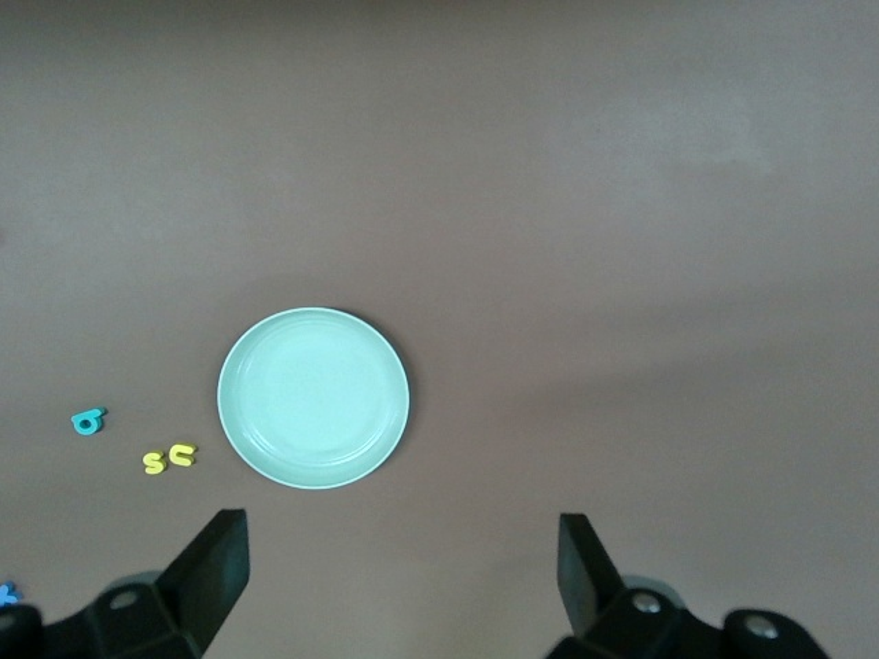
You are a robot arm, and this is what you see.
Question: How far in the gripper's pointing direction does the round pale mint-green plate located at (x=312, y=391) lie beyond the fingertips?
Options: 78 millimetres | 411 millimetres | 136 millimetres | 236 millimetres
Answer: 411 millimetres

Question: What left-right shift would put the TCP in line with the round pale mint-green plate located at (x=312, y=391)?
Options: 127 millimetres to the left | 127 millimetres to the right
Answer: 127 millimetres to the left

